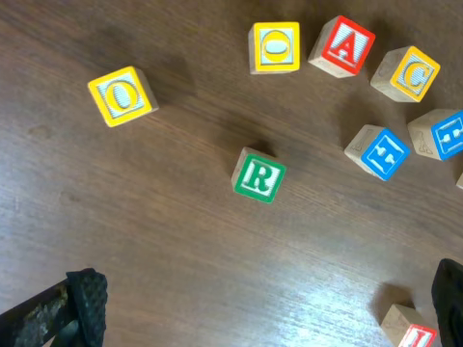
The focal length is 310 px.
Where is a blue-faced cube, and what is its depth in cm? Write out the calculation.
Position in the image: (378, 152)
Edges: (358, 134), (397, 167)
Apparent size = √((397 − 358)² + (167 − 134)²) = 51 px
Actual size ≈ 3.9 cm
Distance from the camera = focal length × actual size ÷ apparent size = 310 × 3.9 ÷ 51 = 23.7 cm
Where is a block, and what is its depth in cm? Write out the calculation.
Position in the image: (121, 91)
Edges: (113, 73), (132, 118)
Apparent size = √((132 − 113)² + (118 − 73)²) = 49 px
Actual size ≈ 3.0 cm
Distance from the camera = focal length × actual size ÷ apparent size = 310 × 3.0 ÷ 49 = 19.0 cm
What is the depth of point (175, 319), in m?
0.28
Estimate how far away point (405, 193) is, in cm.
28.0
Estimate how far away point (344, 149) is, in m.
0.26
